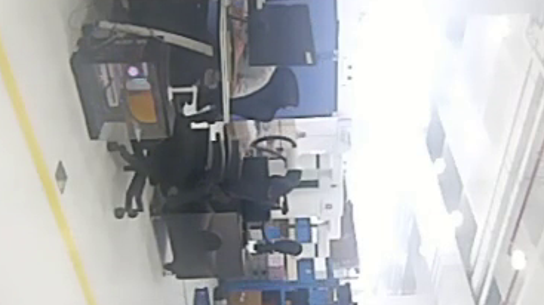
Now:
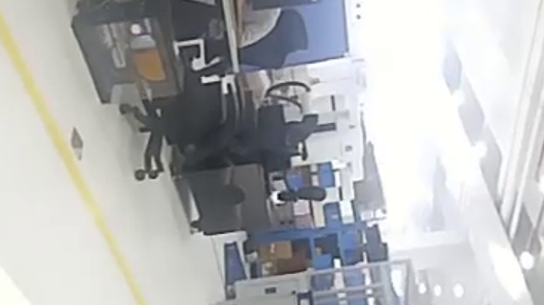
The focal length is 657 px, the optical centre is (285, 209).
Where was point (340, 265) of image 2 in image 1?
out of view
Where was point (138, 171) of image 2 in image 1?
[118, 208]
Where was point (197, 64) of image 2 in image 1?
[189, 110]
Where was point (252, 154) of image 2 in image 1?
[233, 203]
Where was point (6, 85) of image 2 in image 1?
out of view
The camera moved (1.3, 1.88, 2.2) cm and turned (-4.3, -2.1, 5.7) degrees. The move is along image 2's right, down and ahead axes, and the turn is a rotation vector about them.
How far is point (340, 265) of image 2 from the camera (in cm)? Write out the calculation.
Match in image 1: out of view, so can't triangulate
Estimated depth ≈ 655.3 cm
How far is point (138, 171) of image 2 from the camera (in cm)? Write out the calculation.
Match in image 1: (118, 208)
Lens distortion: small
Without the rotation = (118, 208) rotated by (4.3, 2.1, -5.7) degrees = (141, 174)
Disparity in x = 141 − 138 = 3 px, too small to triangulate
Estimated depth ≈ 376.3 cm
